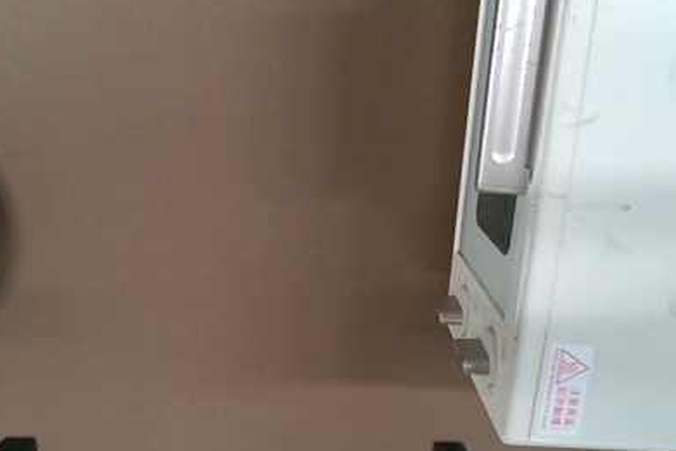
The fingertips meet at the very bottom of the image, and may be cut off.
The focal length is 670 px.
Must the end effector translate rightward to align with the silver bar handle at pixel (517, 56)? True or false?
true

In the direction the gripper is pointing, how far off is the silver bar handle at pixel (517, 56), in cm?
The silver bar handle at pixel (517, 56): 19.1 cm.

